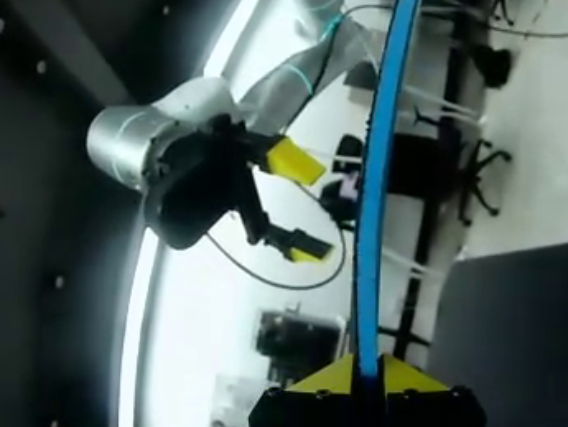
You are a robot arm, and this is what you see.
| the surface at x=519, y=370 depth (from camera) | 41 cm |
| camera depth of the surface at x=557, y=399 | 30 cm |
| camera depth of the surface at x=493, y=37 | 249 cm |
| farther target (the surface at x=254, y=286, the surface at x=297, y=426) | the surface at x=254, y=286 |
| point-to-point distance the surface at x=254, y=286–the surface at x=557, y=399 | 294 cm |
| the surface at x=491, y=40 distance from lens | 253 cm |
| depth to the surface at x=211, y=406 | 301 cm |
| 3D distance between the surface at x=297, y=426 and the surface at x=493, y=37 | 350 cm |
